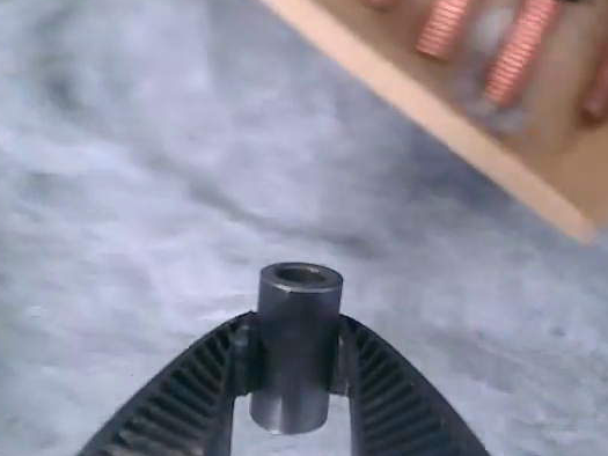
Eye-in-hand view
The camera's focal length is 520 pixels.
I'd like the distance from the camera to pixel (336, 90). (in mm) approximately 153 millimetres
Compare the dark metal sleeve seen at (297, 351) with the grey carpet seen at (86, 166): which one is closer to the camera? the dark metal sleeve
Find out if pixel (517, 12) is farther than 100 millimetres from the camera yes
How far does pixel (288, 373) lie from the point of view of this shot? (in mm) approximately 118 millimetres
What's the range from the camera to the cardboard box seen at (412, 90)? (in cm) approximately 11.0 centimetres
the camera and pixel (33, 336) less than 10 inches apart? yes
